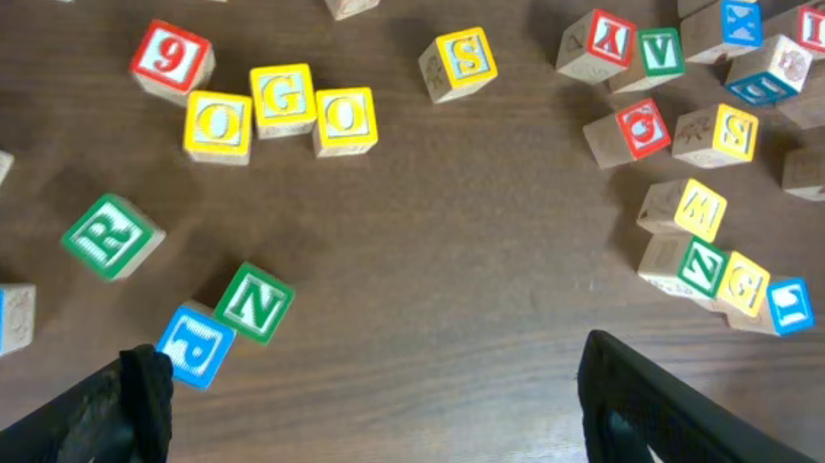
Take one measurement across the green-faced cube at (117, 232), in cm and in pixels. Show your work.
Actual size ≈ 3.3 cm
Edges: (89, 266), (137, 209)
Size in pixels = √((137 − 89)² + (266 − 209)²) = 75 px
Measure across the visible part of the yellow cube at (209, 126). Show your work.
Actual size ≈ 3.2 cm
Edges: (185, 125), (250, 130)
Size in pixels = √((250 − 185)² + (130 − 125)²) = 65 px
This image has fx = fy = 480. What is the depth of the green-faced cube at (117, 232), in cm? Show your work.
Distance = focal length × actual size ÷ size in pixels = 480 × 3.3 ÷ 75 = 21.1 cm
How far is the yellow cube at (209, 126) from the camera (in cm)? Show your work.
Distance = focal length × actual size ÷ size in pixels = 480 × 3.2 ÷ 65 = 23.6 cm
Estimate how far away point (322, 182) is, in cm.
27.4
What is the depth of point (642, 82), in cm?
29.9
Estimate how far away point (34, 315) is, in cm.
23.7
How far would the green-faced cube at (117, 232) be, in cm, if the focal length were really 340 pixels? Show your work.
Distance = focal length × actual size ÷ size in pixels = 340 × 3.3 ÷ 75 = 15.0 cm
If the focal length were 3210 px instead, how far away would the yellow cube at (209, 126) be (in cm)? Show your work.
Distance = focal length × actual size ÷ size in pixels = 3210 × 3.2 ÷ 65 = 158.0 cm
